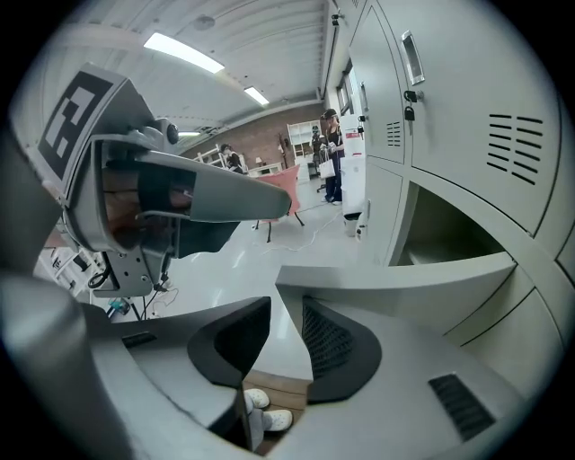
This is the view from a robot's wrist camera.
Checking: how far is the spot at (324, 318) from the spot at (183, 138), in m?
~5.95 meters
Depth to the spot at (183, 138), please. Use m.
~3.51 meters
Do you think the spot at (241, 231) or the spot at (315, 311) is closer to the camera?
the spot at (315, 311)
